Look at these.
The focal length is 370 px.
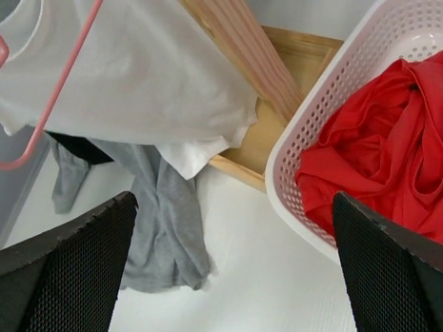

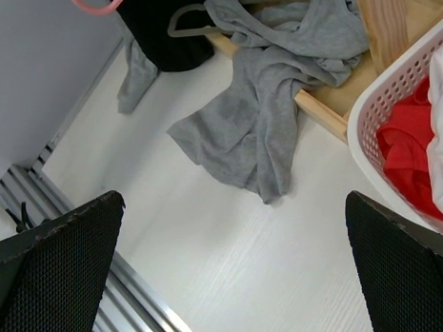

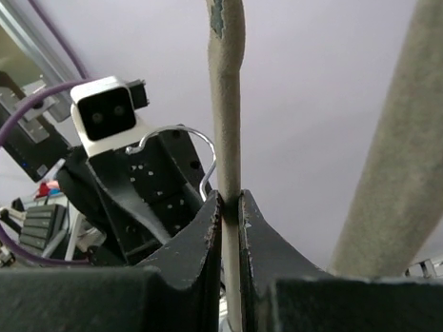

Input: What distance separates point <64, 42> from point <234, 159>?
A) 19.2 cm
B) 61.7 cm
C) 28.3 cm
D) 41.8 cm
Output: B
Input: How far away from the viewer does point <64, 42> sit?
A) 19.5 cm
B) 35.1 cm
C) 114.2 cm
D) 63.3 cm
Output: D
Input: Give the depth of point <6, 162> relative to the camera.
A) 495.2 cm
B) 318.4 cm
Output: B
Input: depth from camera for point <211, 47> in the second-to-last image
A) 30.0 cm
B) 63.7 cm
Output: B
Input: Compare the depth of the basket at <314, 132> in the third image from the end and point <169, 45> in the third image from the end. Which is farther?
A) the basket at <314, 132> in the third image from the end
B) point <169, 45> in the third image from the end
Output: A
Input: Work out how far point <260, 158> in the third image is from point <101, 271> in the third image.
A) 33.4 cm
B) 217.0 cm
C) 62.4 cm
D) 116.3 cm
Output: C
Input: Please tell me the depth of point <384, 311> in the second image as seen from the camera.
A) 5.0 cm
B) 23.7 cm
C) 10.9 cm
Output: C
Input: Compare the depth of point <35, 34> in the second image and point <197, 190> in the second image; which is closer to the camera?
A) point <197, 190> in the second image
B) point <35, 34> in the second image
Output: A
